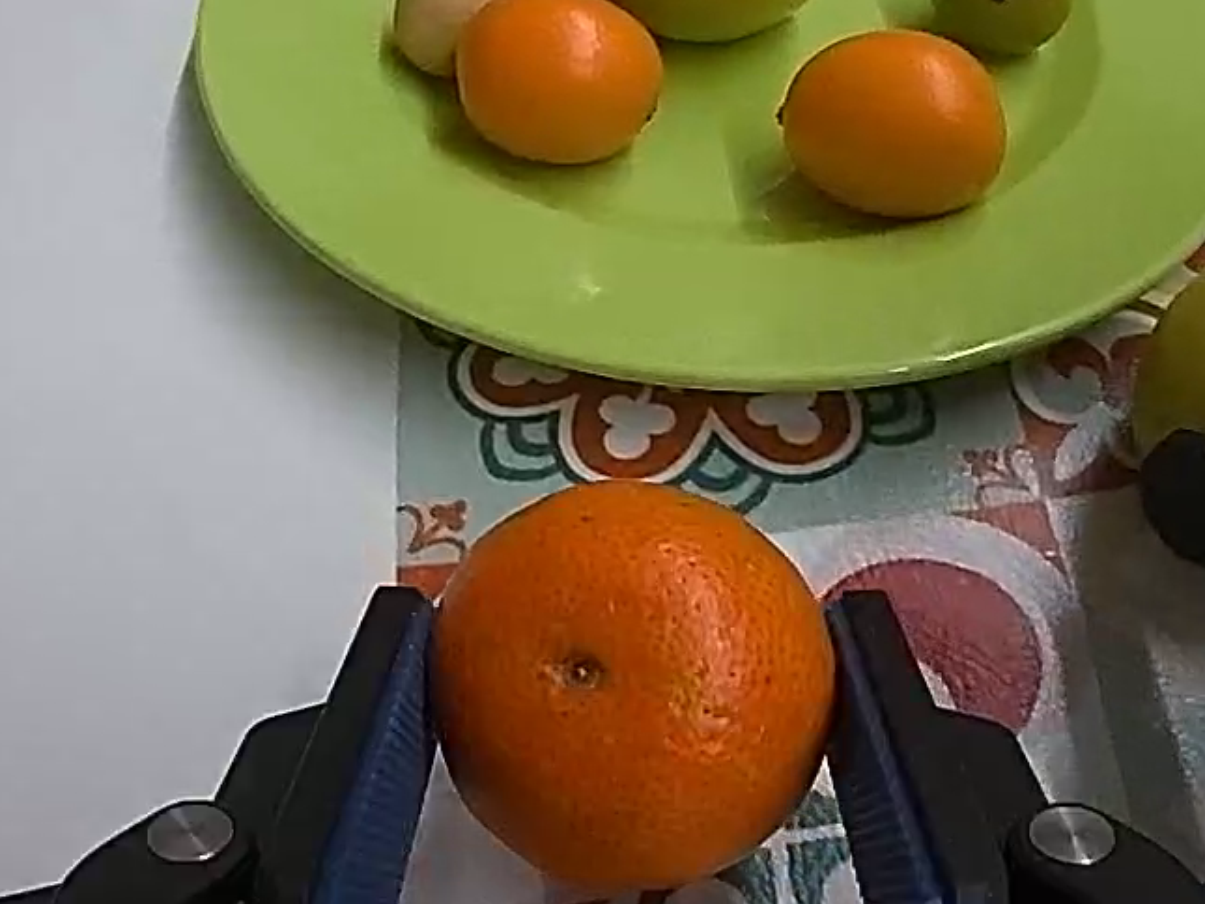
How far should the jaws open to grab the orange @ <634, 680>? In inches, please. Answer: My estimate is 1.6in.
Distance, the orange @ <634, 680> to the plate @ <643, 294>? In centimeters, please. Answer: That's roughly 8.1cm.
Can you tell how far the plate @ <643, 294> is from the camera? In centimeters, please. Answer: Maybe 17.6cm.
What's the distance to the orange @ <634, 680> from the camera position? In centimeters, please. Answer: Estimated at 10.4cm.
